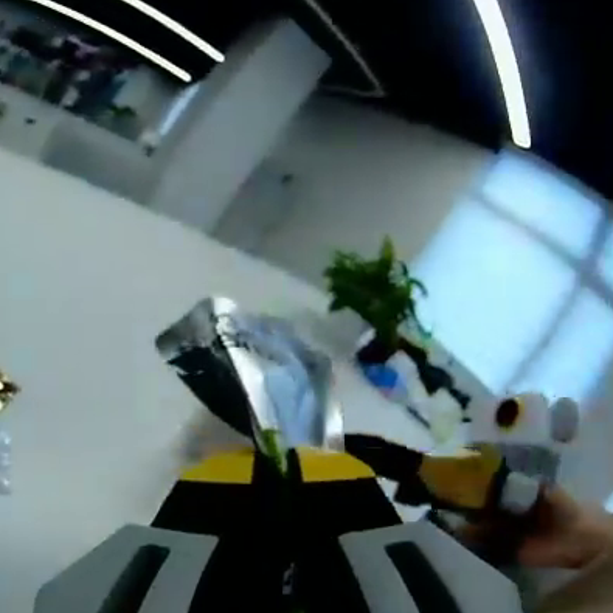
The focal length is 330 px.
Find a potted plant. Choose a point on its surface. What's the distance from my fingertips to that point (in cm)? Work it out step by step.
Where the fingertips would meet: pixel (257, 434), depth ≈ 12.4 cm
Potted plant: pixel (379, 289), depth ≈ 102.2 cm
Forward = object depth − fingertip depth = 102.2 − 12.4 = 89.8 cm
Right of the fingertips ≈ 37.5 cm
Down from the fingertips ≈ -10.9 cm
Distance = √(forward² + right² + down²) = √(89.8² + 37.5² + (-10.9)²) = 97.9 cm
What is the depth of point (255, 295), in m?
0.987
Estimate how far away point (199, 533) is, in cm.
6.3
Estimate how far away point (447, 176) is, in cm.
217.6
